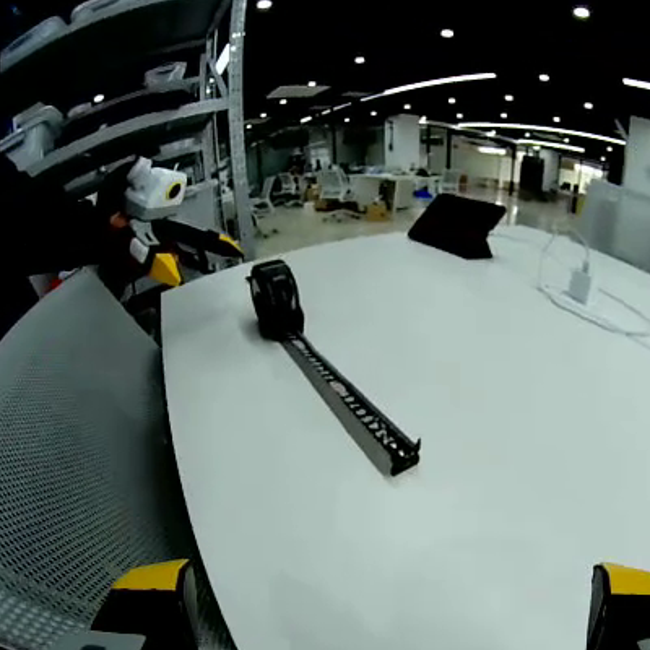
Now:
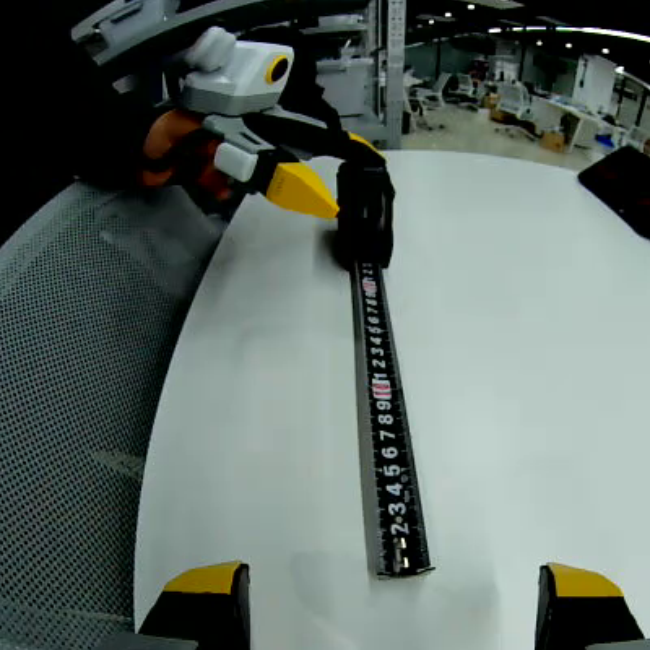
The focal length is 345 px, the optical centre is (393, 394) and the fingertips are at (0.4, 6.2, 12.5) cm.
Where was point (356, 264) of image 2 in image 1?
[285, 333]
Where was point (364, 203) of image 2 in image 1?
[275, 292]
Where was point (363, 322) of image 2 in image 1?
[313, 369]
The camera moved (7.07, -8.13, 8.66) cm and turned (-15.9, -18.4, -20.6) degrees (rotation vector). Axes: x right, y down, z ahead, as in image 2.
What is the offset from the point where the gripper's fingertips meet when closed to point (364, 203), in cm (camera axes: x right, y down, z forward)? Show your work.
Match in image 1: (275, 292)
Lens distortion: large, but it mostly cancels out here
With the camera's turn undone = (275, 292) rotated by (15.9, 18.4, 20.6) degrees = (446, 164)
Disparity in x = 446 - 364 = 82 px
Pixels from centre = 446 - 393 = 53 px
Depth = (focal length * move right - pixels from centre * move ahead) / disparity = (345 * 7.07 - 53 * 8.66) / 82 = (2439.15 - 458.98) / 82 = 1980.17 / 82 = 24.1 cm
Right of the camera: about -2.3 cm
Down from the camera: about -15.0 cm
Offset = (right, down, depth) - fingertips = (-2.3, -15.0, 24.1) - (0.4, 6.2, 12.5) = (-2.7, -21.2, 11.6) cm
Would the fingertips close on that exact spot? no
